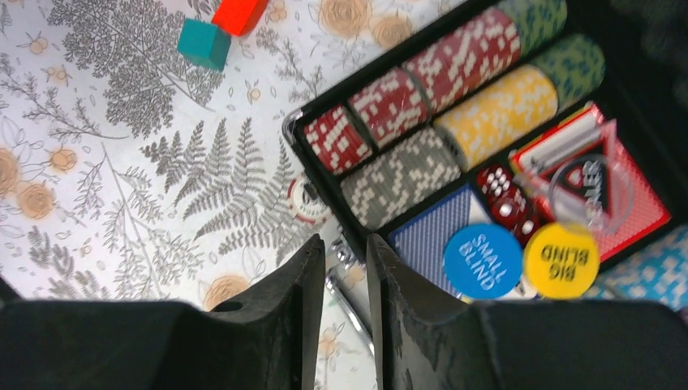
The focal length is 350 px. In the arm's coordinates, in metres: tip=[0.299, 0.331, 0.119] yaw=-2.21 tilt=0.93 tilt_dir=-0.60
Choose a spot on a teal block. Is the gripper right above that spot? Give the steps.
Teal block: at (204, 40)
Where the gripper would land: (352, 233)
Error right in the image ≈ -0.105 m
Error up in the image ≈ 0.136 m
Image right, in the arm's axes = (cos(yaw), sin(yaw)) = (cos(-2.21), sin(-2.21)) = (-0.597, -0.803)
Image up, in the arm's axes = (-sin(yaw), cos(yaw)) = (0.803, -0.597)
Move = error right × image right + error up × image up = -0.105 × (-0.597, -0.803) + 0.136 × (0.803, -0.597) = (0.172, 0.003) m
New position = tip + move = (0.299, 0.331) + (0.172, 0.003) = (0.471, 0.334) m
Length of the move = √(0.172² + 0.003²) = 0.172 m
Lined up (within 0.02 m)? 0.172 ≥ 0.02, so no
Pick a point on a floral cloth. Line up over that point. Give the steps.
Floral cloth: at (151, 170)
Where the gripper would land: (352, 233)
Error right in the image ≈ -0.159 m
Error up in the image ≈ 0.048 m
Image right, in the arm's axes = (cos(yaw), sin(yaw)) = (cos(-2.21), sin(-2.21)) = (-0.597, -0.803)
Image up, in the arm's axes = (-sin(yaw), cos(yaw)) = (0.803, -0.597)
Move = error right × image right + error up × image up = -0.159 × (-0.597, -0.803) + 0.048 × (0.803, -0.597) = (0.133, 0.099) m
New position = tip + move = (0.299, 0.331) + (0.133, 0.099) = (0.432, 0.430) m
Length of the move = √(0.133² + 0.099²) = 0.166 m
Already lined up (within 0.02 m)? 0.166 ≥ 0.02, so no
